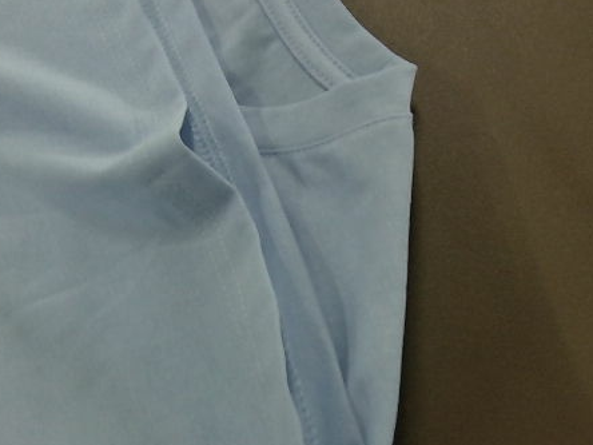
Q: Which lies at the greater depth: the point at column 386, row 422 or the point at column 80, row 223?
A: the point at column 80, row 223
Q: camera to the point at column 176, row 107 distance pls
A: approx. 0.226 m
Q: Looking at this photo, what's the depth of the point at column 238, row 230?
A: approx. 0.214 m
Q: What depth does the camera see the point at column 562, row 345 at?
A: approx. 0.191 m
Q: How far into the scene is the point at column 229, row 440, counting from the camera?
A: approx. 0.198 m
